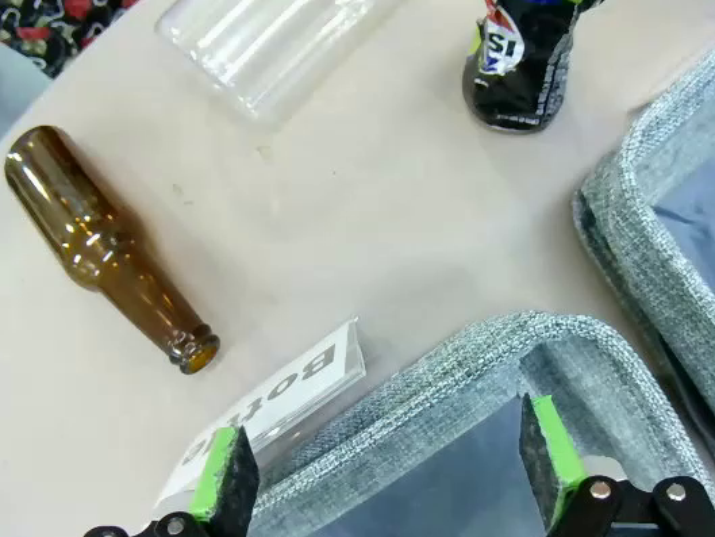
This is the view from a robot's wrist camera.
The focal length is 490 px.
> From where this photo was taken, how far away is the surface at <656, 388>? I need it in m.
0.151 metres
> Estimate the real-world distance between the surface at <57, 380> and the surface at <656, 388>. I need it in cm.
33.5 centimetres
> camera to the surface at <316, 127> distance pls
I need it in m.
0.270 metres
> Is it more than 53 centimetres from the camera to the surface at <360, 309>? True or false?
False
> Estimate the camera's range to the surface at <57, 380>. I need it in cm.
27.8 centimetres
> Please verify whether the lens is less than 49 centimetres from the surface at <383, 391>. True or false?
True
